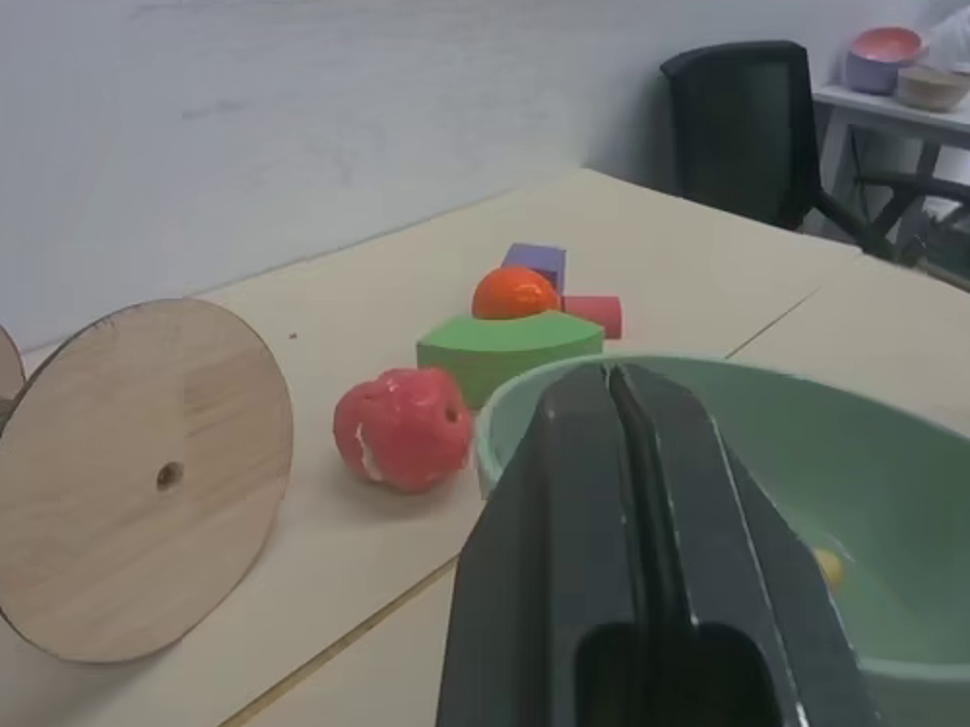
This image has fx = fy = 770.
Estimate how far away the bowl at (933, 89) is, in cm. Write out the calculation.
True size ≈ 10.6 cm
Edges: (899, 83), (965, 96)
Apparent size = √((965 − 899)² + (96 − 83)²) = 67 px
Distance from the camera = focal length × true size ÷ apparent size = 770 × 10.6 ÷ 67 = 121.8 cm
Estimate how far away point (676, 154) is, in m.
0.996
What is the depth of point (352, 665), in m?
0.317
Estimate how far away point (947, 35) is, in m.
1.391
